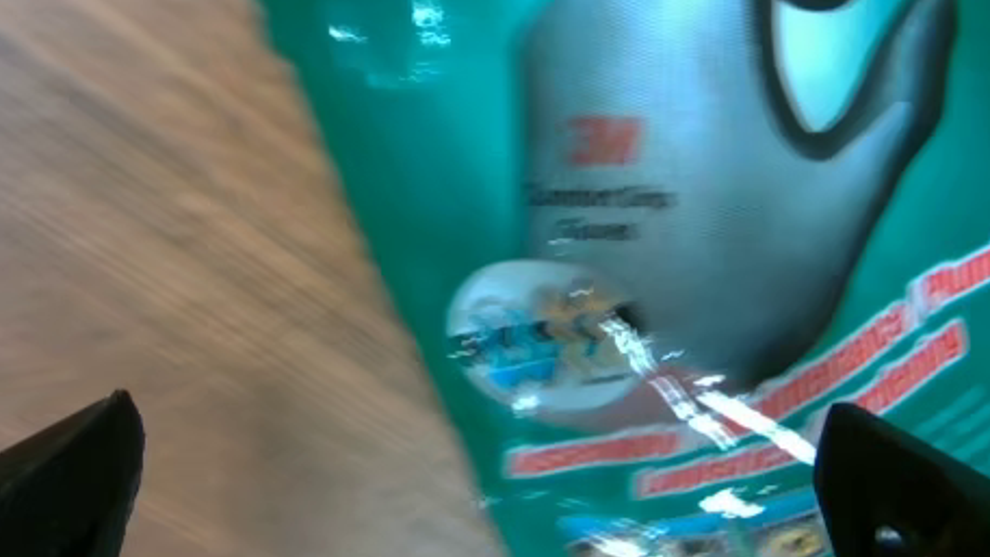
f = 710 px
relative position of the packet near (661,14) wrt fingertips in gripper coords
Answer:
1.3 inches to the right; 1.8 inches up; 2.2 inches forward
